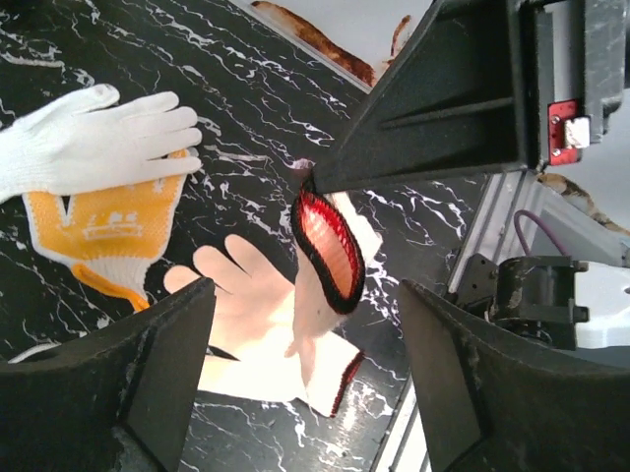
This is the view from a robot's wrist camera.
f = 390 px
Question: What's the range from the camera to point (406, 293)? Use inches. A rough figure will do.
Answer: 6 inches.

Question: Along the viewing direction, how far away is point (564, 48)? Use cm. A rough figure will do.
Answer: 11 centimetres.

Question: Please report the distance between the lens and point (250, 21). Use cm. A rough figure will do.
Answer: 56 centimetres.

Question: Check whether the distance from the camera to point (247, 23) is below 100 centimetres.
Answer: Yes.

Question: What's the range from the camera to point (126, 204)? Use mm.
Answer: 393 millimetres.

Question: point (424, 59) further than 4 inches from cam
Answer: Yes.

